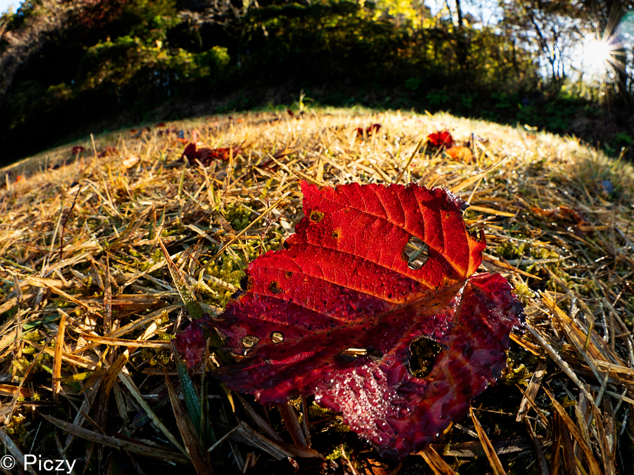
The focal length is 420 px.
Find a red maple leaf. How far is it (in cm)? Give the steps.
Location: (369, 315)
Edge pixels: (179, 335), (516, 299)
Size in pixels = √((516 − 179)² + (335 − 299)²) = 339 px
Physical size ≈ 7.8 cm
Distance from the camera = focal length × physical size ÷ size in pixels = 420 × 7.8 ÷ 339 = 9.7 cm
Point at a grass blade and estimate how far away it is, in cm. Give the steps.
Location: (182, 285)
Edge pixels: (156, 234), (199, 318)
Size in pixels = √((199 − 156)² + (318 − 234)²) = 94 px
Physical size ≈ 2.5 cm
Distance from the camera = focal length × physical size ÷ size in pixels = 420 × 2.5 ÷ 94 = 11.2 cm
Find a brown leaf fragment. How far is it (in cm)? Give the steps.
Location: (531, 390)
Edge pixels: (518, 422), (544, 360)
Size in pixels = √((544 − 518)² + (422 − 360)²) = 67 px
Physical size ≈ 1.8 cm
Distance from the camera = focal length × physical size ÷ size in pixels = 420 × 1.8 ÷ 67 = 11.3 cm
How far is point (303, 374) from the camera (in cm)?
8.5
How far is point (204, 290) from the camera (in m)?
0.133
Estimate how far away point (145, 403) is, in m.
0.106
